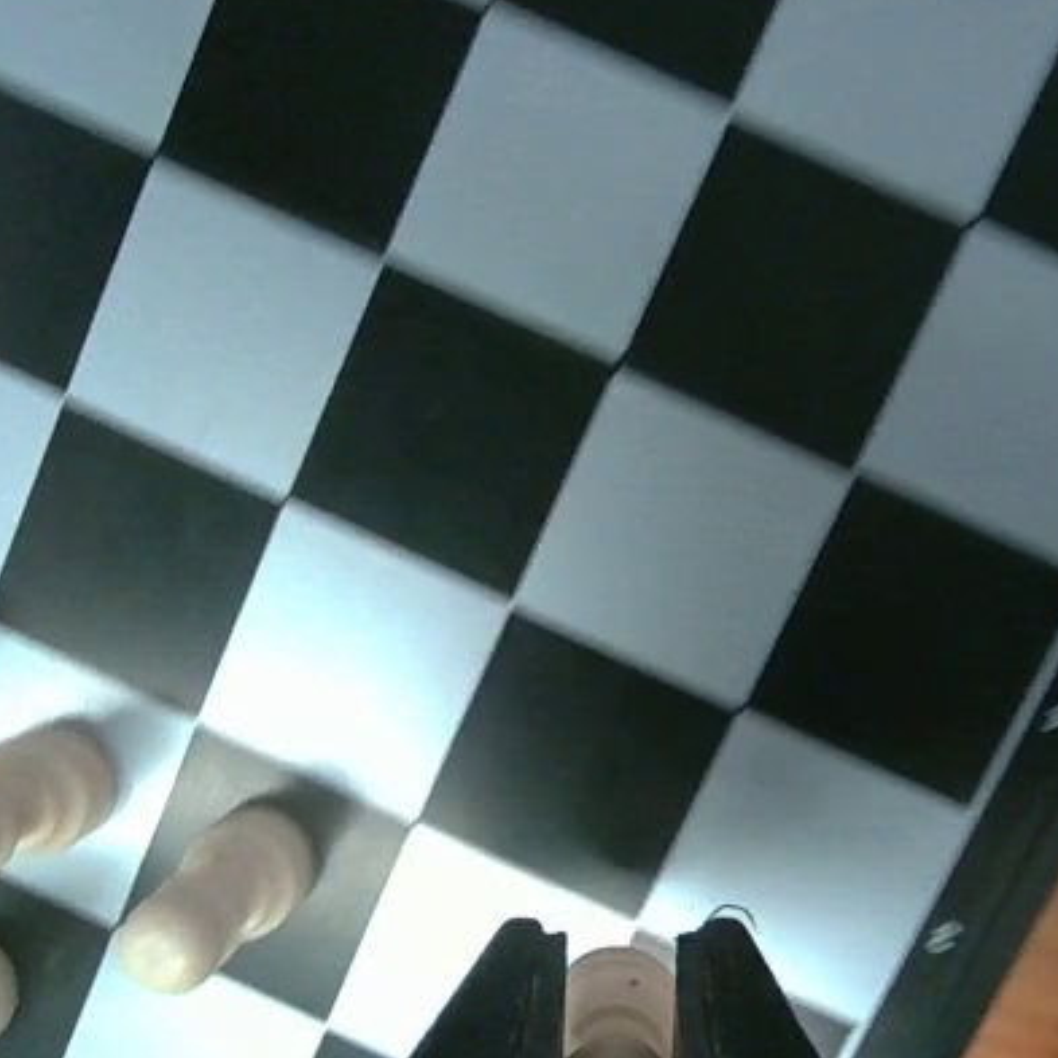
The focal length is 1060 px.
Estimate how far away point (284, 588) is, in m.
0.135
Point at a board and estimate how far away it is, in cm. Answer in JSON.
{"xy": [555, 426], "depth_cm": 13.0}
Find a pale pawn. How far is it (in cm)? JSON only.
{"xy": [240, 878], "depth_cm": 12.5}
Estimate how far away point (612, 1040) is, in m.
0.095
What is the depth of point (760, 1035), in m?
0.068
